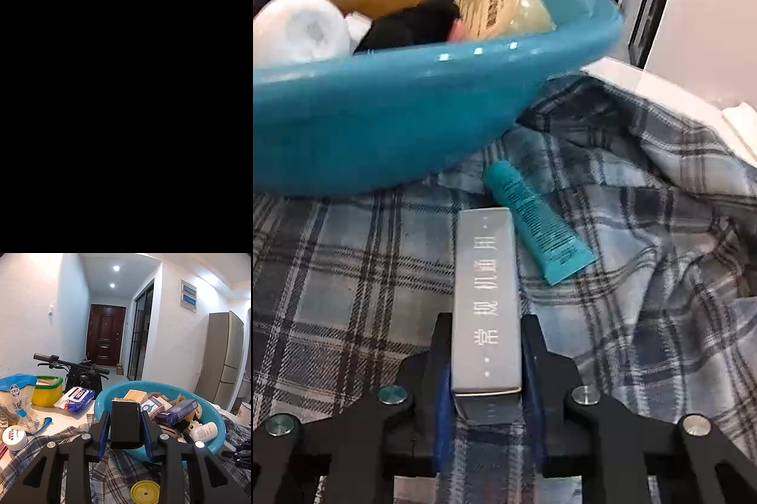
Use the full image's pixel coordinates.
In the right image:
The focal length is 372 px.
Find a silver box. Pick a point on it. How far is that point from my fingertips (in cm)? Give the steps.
Where the fingertips would meet: at (485, 332), depth ≈ 12.9 cm
Silver box: at (488, 302), depth ≈ 10.7 cm
Ahead = object depth − fingertip depth = 10.7 − 12.9 = -2.2 cm
Right of the fingertips ≈ 0.1 cm
Down from the fingertips ≈ -1.5 cm
Straight-line distance = √(ahead² + right² + down²) = √((-2.2)² + 0.1² + (-1.5)²) = 2.7 cm
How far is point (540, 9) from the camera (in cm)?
17.7
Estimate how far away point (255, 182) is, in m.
0.157
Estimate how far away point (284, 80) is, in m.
0.084
